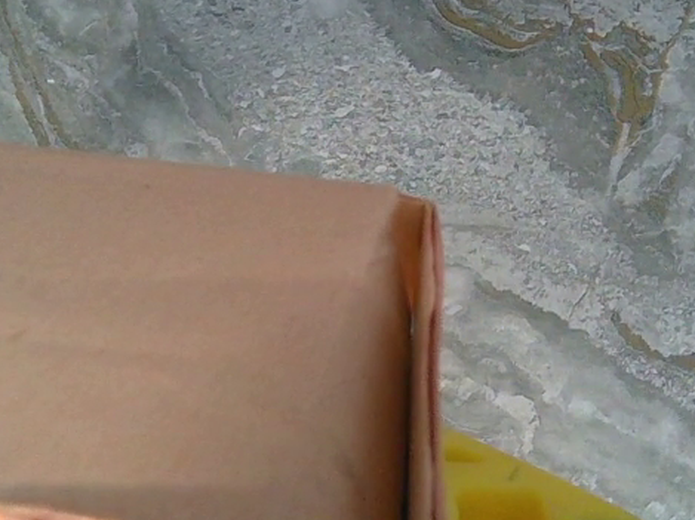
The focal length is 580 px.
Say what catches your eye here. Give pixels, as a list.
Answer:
- box wall (177, 362)

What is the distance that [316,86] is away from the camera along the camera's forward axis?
0.568 ft

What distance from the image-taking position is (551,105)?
0.168 metres

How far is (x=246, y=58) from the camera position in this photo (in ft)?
0.573

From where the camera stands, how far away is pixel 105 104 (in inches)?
6.99

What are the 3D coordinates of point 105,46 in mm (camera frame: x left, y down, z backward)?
(73, -65, -178)

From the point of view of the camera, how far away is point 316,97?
0.568 feet

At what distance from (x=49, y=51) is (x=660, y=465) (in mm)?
221

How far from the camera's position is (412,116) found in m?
0.171

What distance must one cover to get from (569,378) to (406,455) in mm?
102

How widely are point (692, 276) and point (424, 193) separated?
8.4 cm

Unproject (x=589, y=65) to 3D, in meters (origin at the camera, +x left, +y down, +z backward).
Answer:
(-0.073, -0.058, -0.167)

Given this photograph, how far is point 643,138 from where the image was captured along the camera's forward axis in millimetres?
166

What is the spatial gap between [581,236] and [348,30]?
93 mm

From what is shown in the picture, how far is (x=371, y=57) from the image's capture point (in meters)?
0.172
